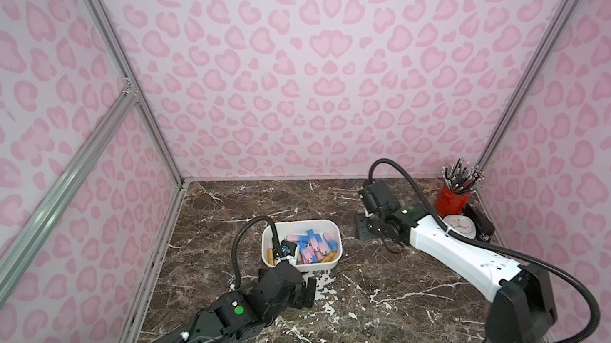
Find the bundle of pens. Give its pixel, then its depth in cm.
(460, 178), 104.7 cm
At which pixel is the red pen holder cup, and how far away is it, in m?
(447, 203), 1.055 m
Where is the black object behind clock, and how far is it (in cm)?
(483, 226), 103.1 cm
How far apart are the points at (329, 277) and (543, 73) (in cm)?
87.7
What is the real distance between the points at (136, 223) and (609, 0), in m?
1.390
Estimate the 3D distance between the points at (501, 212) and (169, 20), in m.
1.241
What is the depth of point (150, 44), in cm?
88.3
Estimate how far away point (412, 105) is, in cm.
104.1
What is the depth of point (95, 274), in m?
0.823
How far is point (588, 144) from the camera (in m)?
0.779
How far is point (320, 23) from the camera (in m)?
0.857
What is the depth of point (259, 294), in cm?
57.7
